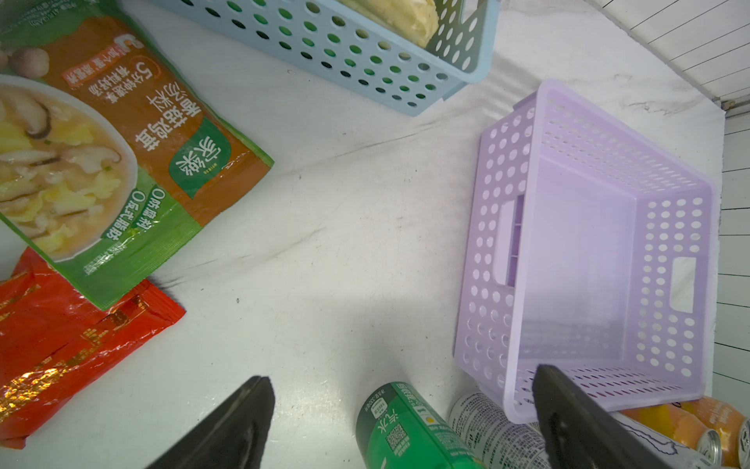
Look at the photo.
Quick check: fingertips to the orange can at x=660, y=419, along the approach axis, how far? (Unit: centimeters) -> About 10.6cm along the axis.
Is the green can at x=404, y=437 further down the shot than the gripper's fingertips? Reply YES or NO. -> YES.
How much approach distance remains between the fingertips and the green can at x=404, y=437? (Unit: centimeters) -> About 4.0cm.
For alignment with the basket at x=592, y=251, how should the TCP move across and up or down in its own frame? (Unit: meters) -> You'd move 0.281m to the right and 0.094m down.
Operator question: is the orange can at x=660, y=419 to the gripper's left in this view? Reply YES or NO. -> NO
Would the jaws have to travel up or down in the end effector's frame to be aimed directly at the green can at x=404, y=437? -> Go down.
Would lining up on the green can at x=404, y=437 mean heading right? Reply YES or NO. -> YES
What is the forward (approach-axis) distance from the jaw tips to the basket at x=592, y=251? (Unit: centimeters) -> About 25.2cm.
